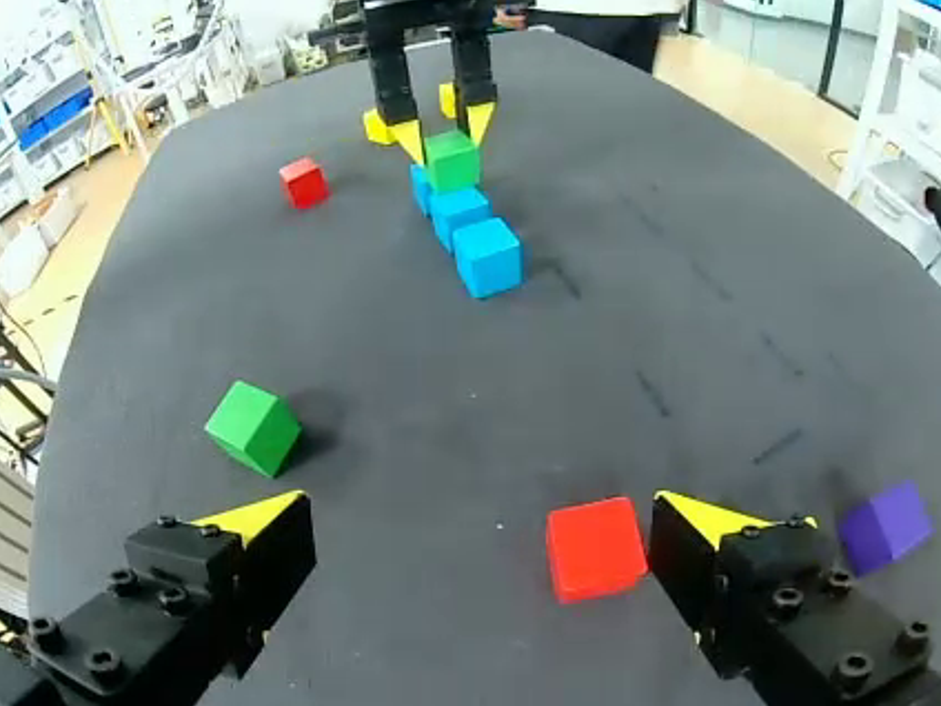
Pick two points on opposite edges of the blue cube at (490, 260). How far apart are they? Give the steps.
Physical size ≈ 4.2 cm
Edges: (478, 223), (501, 292)
Size in the image = √((501 - 478)² + (292 - 223)²) = 73 px
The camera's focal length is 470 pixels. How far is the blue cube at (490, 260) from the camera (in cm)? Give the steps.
Depth = focal length × physical size / size in the image = 470 × 4.2 / 73 = 27.0 cm
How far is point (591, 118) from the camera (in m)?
0.430
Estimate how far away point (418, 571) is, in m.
0.170
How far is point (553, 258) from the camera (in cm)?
28.9
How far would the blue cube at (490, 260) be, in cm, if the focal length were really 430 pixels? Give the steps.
Depth = focal length × physical size / size in the image = 430 × 4.2 / 73 = 24.7 cm
